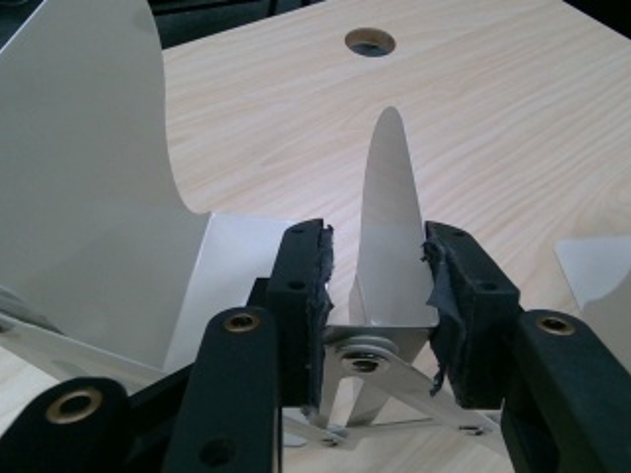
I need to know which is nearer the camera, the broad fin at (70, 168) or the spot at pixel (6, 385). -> the broad fin at (70, 168)
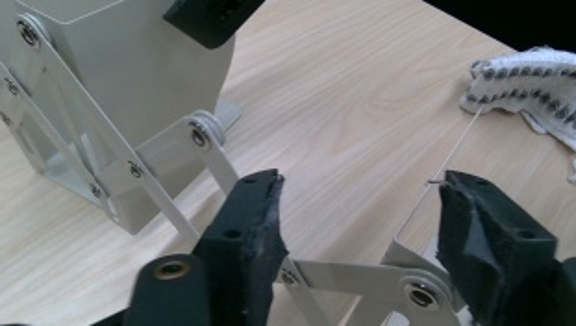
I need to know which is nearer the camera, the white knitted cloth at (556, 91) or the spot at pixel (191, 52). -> the spot at pixel (191, 52)
